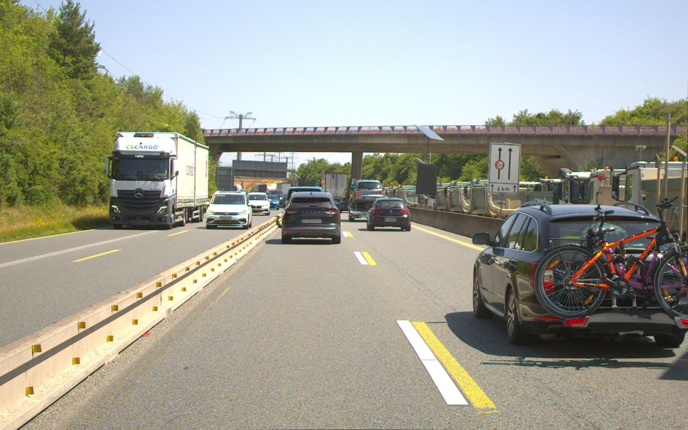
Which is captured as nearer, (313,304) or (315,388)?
(315,388)

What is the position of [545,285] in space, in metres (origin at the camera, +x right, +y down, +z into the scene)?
(1.84, 0.67, 11.08)

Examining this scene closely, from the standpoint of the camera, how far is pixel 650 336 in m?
10.5

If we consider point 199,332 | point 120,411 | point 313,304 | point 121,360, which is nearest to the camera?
point 120,411

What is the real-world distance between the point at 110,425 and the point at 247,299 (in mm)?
9579

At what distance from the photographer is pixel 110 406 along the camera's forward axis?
871 centimetres

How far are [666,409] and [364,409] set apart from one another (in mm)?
2218

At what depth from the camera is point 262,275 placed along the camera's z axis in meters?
22.7

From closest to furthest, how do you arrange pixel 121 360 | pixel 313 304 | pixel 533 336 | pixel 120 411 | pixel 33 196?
1. pixel 120 411
2. pixel 121 360
3. pixel 533 336
4. pixel 313 304
5. pixel 33 196

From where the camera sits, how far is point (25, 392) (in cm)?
792

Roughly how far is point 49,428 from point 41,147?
49.0 metres

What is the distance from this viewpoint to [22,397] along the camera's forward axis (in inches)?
310

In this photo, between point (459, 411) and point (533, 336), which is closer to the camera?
point (459, 411)

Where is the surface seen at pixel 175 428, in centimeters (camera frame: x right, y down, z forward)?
(-107, 139, 789)

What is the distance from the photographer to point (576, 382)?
10.2 m

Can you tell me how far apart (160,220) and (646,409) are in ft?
139

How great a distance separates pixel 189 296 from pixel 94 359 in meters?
6.53

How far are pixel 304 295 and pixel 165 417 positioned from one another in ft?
33.0

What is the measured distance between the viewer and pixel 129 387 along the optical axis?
9606 millimetres

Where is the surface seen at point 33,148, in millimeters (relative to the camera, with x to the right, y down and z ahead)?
(-12754, -2573, 50832)

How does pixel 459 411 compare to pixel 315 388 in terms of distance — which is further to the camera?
pixel 315 388

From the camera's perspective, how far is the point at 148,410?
8575mm

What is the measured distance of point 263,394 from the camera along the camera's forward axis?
371 inches
